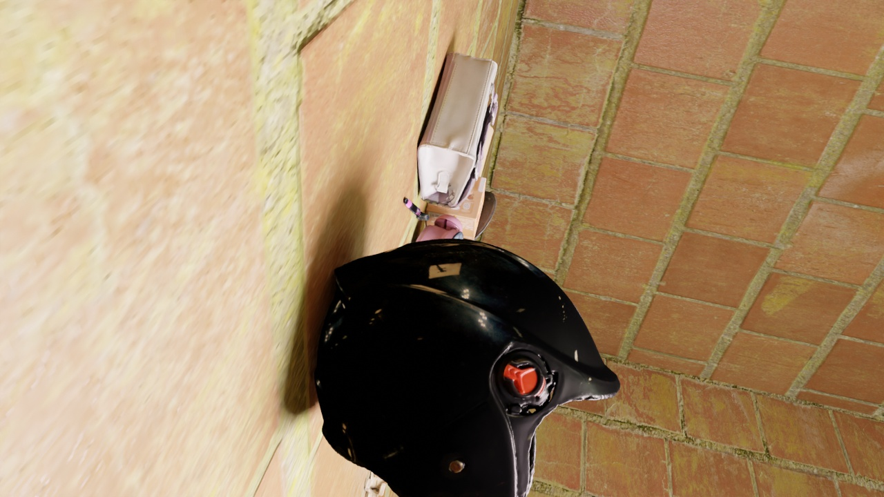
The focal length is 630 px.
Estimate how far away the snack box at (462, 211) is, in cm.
117.1
